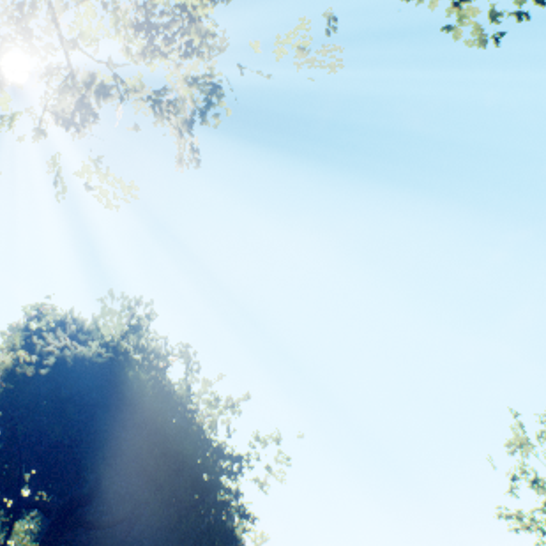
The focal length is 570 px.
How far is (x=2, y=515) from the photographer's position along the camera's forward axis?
49.1m

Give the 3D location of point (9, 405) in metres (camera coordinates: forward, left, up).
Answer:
(51.22, 25.34, -12.67)

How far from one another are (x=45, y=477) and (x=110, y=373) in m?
11.5

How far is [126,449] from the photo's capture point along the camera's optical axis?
47.0 m

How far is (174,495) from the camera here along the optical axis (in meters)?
53.3

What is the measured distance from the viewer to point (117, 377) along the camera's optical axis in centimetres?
4950

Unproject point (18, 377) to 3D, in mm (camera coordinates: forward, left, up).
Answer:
(48766, 23339, -9498)

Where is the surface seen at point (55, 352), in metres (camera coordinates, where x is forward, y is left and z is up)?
(46.25, 18.78, -6.78)

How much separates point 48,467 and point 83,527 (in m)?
6.94

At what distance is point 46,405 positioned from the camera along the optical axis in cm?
4717

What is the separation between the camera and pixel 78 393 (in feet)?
154

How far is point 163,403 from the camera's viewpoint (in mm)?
52764

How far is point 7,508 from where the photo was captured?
4891 cm

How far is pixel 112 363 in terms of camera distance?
50433 mm
